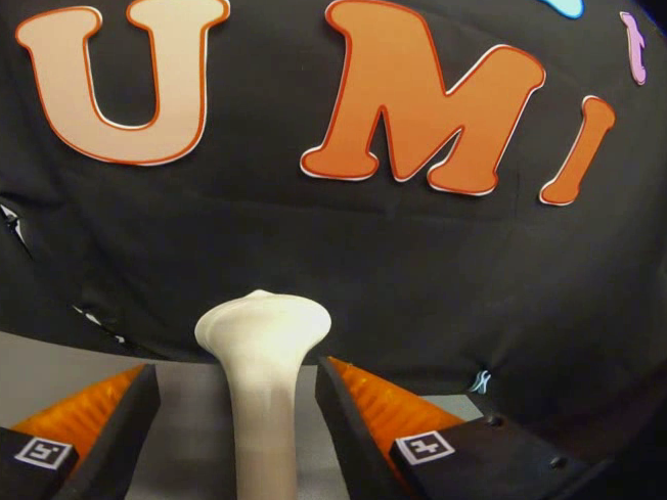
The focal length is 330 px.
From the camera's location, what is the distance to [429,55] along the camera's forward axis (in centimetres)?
41.8

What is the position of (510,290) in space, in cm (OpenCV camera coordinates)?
(58.1, 15.2, 92.8)

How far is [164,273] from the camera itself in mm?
704

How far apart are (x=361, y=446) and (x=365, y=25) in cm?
53.2

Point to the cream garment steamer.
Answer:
[260, 399]

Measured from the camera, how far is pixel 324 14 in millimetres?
361

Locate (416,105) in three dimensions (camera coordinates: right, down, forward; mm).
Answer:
(154, -262, 484)

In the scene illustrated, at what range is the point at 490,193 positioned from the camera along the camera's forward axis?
0.641 m

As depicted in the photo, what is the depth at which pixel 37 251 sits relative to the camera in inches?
23.94

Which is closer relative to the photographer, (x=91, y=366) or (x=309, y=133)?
(x=91, y=366)

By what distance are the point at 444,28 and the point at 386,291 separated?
0.673m

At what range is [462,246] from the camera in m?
0.745

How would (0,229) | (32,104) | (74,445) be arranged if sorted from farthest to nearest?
1. (0,229)
2. (32,104)
3. (74,445)

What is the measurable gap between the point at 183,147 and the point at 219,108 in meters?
0.105

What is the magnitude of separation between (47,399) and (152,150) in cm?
49.2

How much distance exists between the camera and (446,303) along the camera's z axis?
90.5 centimetres

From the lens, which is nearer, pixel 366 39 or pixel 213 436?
pixel 213 436

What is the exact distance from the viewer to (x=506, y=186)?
633mm
